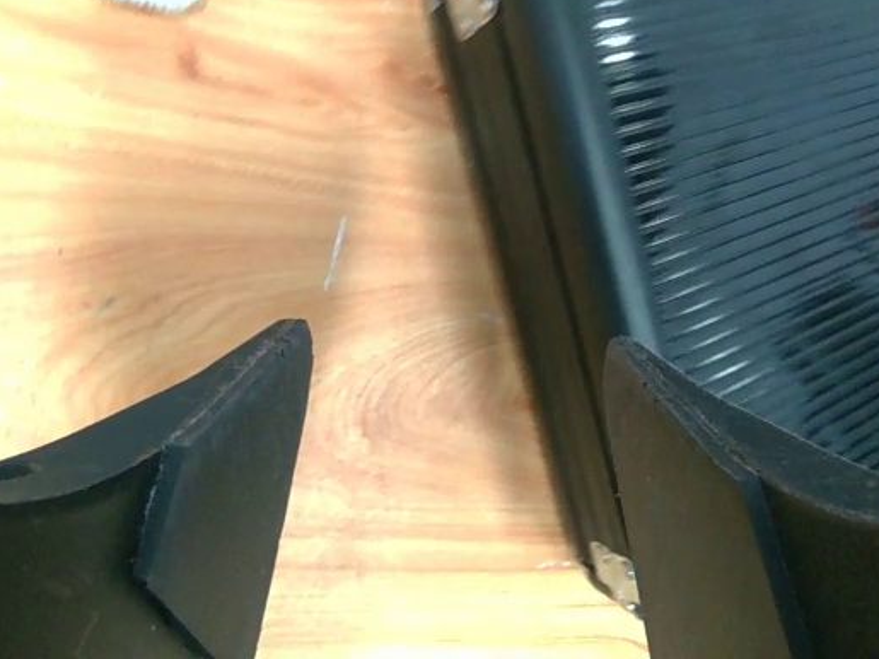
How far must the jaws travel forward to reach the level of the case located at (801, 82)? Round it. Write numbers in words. Nine centimetres.
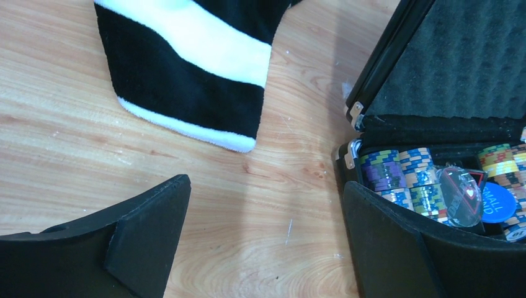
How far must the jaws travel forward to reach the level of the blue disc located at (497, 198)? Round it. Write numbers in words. Seven centimetres.
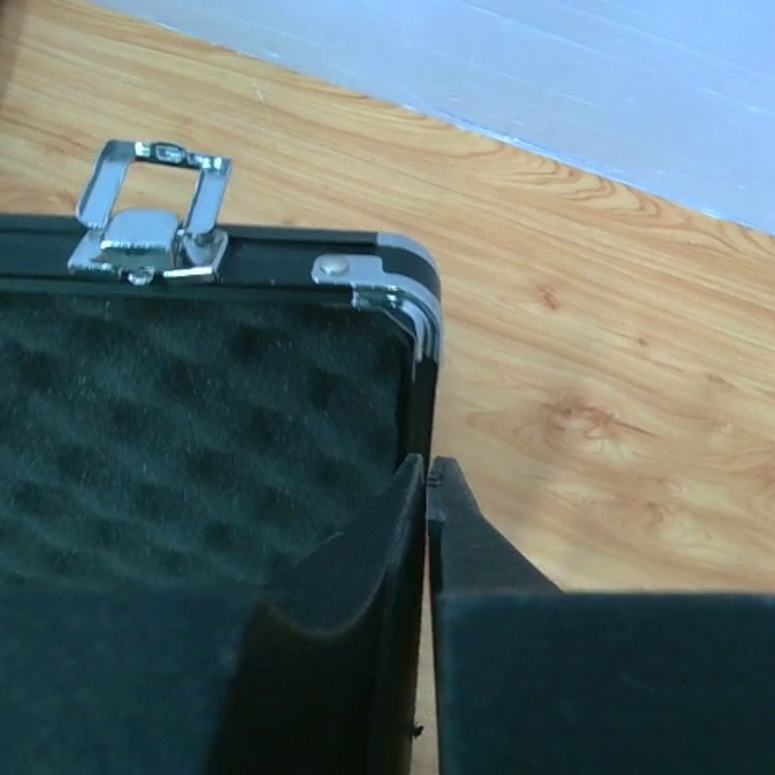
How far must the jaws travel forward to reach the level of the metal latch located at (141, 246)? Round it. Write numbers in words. Two centimetres.
